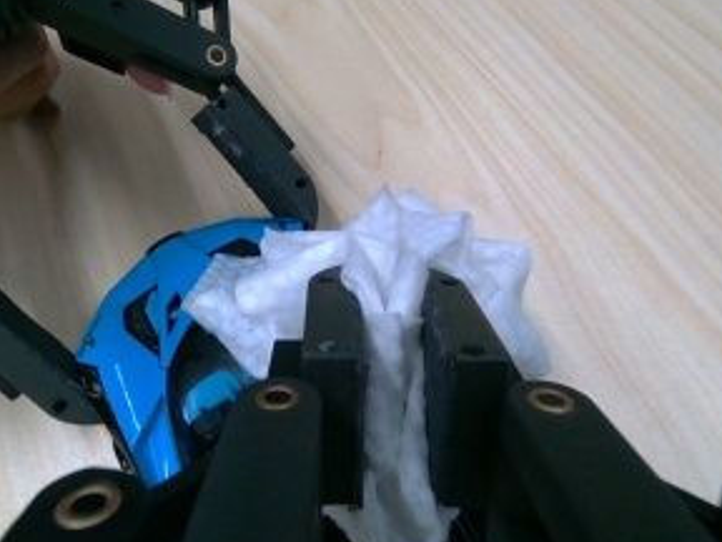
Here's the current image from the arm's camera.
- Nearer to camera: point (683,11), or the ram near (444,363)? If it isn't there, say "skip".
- skip
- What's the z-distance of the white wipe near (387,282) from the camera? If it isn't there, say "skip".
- 8.9 centimeters.
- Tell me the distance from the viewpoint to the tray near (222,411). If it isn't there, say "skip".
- skip
